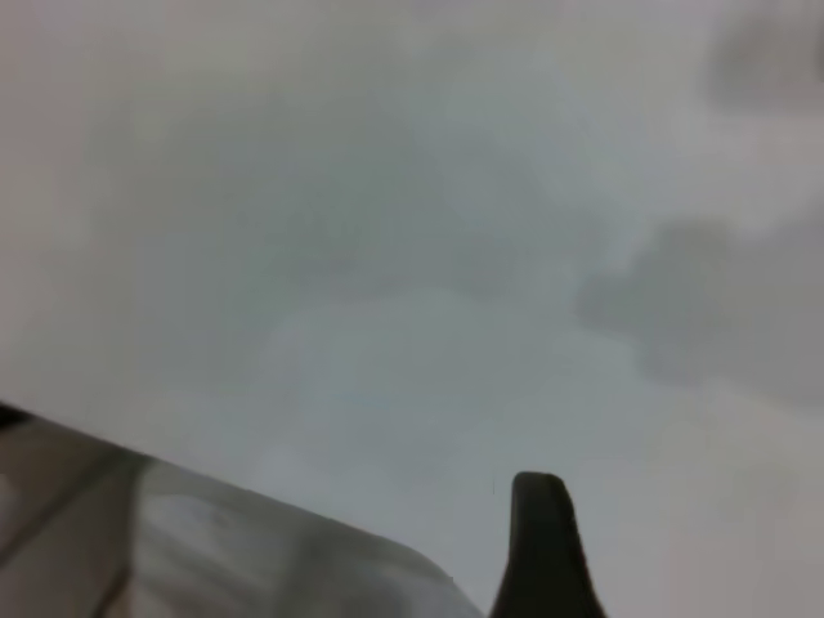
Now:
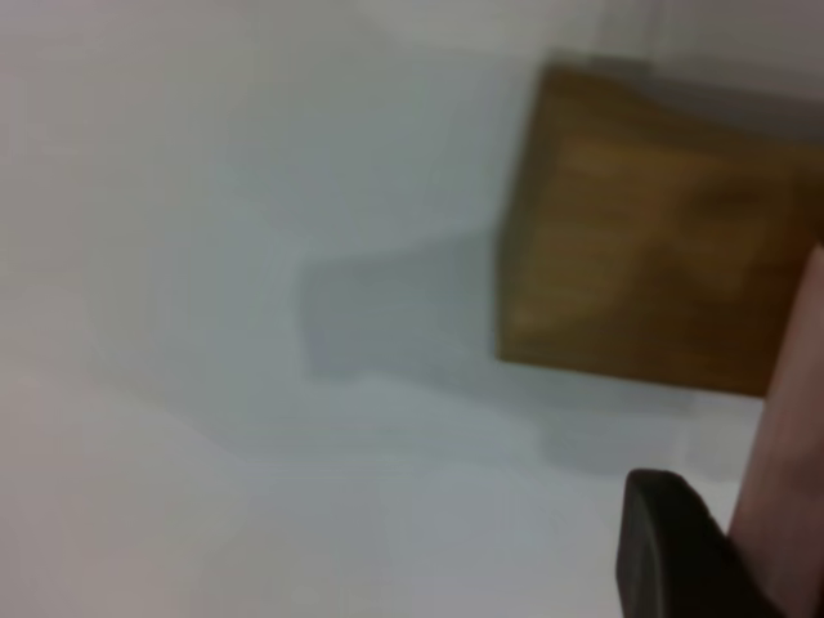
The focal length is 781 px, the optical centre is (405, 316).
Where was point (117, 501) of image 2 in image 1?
[464, 150]
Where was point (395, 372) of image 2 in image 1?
[672, 58]
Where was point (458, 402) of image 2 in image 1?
[709, 86]
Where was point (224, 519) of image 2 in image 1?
[527, 173]
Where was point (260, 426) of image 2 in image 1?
[574, 95]
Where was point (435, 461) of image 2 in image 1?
[682, 135]
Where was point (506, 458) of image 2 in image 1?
[731, 137]
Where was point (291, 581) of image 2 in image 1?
[555, 236]
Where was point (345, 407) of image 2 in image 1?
[633, 84]
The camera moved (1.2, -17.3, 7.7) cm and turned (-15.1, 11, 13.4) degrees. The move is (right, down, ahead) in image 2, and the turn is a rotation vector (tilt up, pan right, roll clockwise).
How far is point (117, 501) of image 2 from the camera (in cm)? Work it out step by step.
Match in image 1: (464, 150)
Lens distortion: small
Without the rotation = (464, 150) rotated by (15.1, -11, -13.4) degrees = (242, -77)
Shift in y = -77 - 501 = -578 px
Pixels from centre = -77 - 316 = -393 px
Depth = (focal length * move down - pixels from centre * move ahead) / shift = (781 * (-17.3) - (-393) * 7.7) / (-578) = (-13511.3 - (-3026.1)) / (-578) = -10485.2 / (-578) = 18.1 cm
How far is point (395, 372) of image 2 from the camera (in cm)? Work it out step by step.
Match in image 1: (672, 58)
Lens distortion: small
Without the rotation = (672, 58) rotated by (15.1, -11, -13.4) degrees = (441, -226)
Shift in y = -226 - 372 = -598 px
Pixels from centre = -226 - 316 = -542 px
Depth = (focal length * move down - pixels from centre * move ahead) / shift = (781 * (-17.3) - (-542) * 7.7) / (-598) = (-13511.3 - (-4173.4)) / (-598) = -9337.9 / (-598) = 15.6 cm
